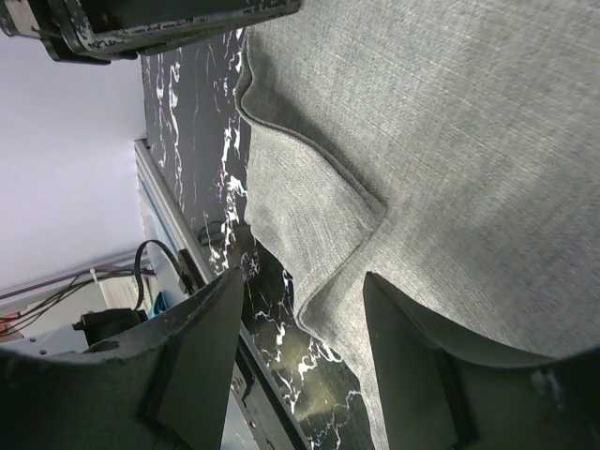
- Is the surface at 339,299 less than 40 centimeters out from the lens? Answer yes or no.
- yes
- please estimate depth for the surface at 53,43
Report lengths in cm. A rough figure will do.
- 13 centimeters
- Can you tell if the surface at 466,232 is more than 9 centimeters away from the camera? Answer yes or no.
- yes
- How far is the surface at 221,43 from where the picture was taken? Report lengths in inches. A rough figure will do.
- 10 inches
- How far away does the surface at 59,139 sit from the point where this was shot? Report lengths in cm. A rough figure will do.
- 51 centimeters
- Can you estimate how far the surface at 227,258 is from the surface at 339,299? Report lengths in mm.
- 182 millimeters
